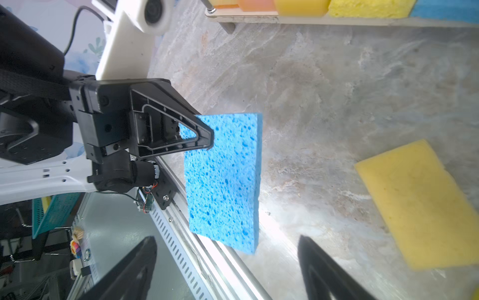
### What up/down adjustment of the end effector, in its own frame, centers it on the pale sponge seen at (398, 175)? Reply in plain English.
Go 0.9 inches down.

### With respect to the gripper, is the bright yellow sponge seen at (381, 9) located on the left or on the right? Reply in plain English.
The answer is right.

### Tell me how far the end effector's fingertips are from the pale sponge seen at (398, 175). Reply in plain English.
Looks like 8.7 inches.

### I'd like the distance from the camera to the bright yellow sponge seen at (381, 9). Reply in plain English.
It's roughly 6.9 inches from the lens.

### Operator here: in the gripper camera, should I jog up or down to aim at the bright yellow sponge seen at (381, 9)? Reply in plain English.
Camera frame says up.

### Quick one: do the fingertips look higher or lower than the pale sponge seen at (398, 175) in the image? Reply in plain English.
In the image, the fingertips appear lower than the pale sponge seen at (398, 175).

